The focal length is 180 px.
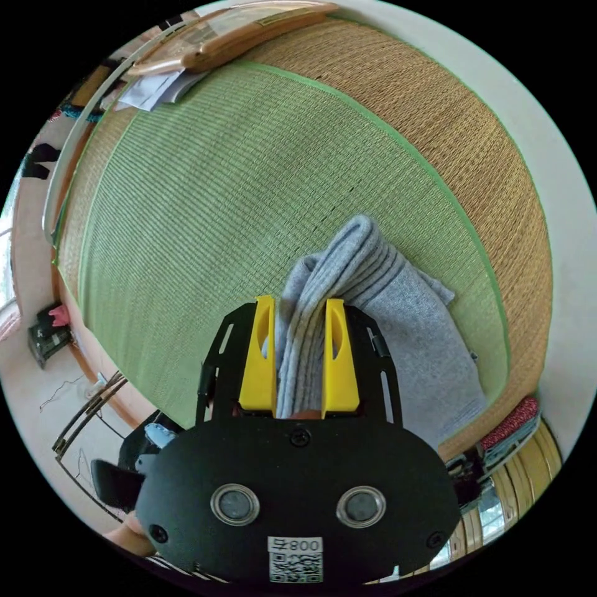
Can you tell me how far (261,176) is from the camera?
13.0cm

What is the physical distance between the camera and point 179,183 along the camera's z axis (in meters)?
0.135

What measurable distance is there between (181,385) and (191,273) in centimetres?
18.6

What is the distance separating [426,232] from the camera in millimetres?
130

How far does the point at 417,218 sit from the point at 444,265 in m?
0.055

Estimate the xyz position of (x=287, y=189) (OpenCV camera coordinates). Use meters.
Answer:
(-0.011, -0.101, 0.134)

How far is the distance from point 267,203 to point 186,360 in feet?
0.730

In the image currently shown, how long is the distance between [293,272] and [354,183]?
97 mm

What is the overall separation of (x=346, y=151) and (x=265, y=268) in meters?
0.131

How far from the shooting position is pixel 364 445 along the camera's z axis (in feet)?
0.138

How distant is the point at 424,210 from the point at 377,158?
6.4 cm

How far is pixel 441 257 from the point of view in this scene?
13.4 cm

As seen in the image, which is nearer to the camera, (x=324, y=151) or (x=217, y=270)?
(x=324, y=151)

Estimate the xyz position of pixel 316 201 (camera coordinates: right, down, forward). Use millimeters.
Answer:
(14, -88, 134)

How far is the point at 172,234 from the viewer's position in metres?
0.153

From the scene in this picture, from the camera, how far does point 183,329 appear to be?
0.190m

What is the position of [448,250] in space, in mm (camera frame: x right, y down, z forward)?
(148, -54, 131)

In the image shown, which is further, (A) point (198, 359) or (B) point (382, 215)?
(A) point (198, 359)

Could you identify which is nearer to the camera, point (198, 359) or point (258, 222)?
point (258, 222)

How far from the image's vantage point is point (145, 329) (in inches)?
7.84

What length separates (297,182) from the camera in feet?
0.429
